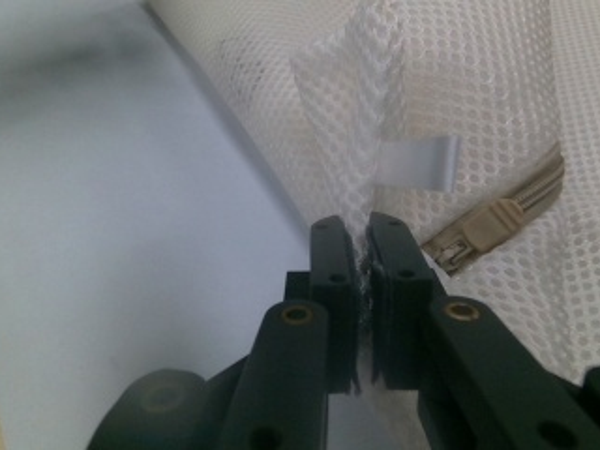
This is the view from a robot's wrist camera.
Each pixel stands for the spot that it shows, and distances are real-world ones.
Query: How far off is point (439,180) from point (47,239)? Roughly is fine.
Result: Roughly 165 mm.
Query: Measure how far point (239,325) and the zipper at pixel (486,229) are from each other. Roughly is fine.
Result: Straight line: 85 mm.
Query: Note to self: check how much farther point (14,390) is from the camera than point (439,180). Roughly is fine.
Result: Roughly 46 mm.
